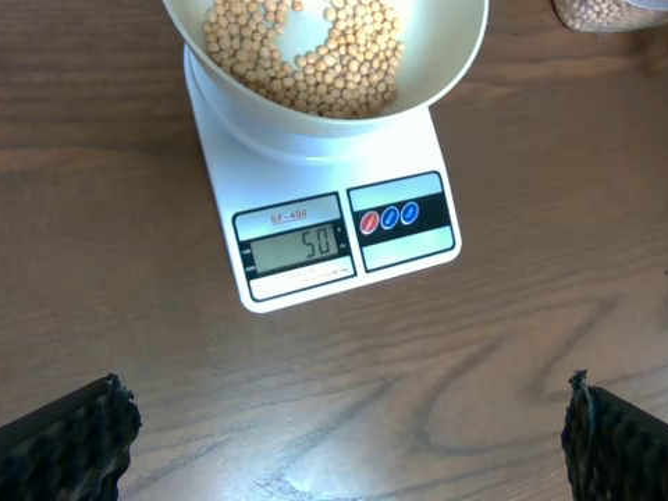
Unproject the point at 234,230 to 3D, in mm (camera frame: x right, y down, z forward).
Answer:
(-58, -12, 270)

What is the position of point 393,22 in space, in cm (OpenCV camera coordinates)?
(3.8, -14.6, 28.7)

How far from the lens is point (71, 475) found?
81mm

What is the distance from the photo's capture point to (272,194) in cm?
27.6

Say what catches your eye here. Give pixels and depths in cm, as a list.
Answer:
- scale (322, 181): 28.4 cm

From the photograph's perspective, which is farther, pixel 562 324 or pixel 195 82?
pixel 562 324

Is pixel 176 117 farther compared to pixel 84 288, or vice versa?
pixel 176 117

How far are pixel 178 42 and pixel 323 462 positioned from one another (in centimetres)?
28.6

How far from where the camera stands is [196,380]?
0.274 m

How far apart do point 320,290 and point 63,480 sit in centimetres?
20.9

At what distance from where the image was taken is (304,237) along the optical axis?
11.06 inches

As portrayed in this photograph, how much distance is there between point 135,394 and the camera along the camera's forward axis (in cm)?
26.5

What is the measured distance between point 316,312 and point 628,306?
9.89 inches

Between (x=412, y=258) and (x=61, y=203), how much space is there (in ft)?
0.709

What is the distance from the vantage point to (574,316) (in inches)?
13.20

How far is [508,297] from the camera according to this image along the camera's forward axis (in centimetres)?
32.6

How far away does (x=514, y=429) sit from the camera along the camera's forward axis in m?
0.313

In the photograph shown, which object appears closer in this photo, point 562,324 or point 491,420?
point 491,420
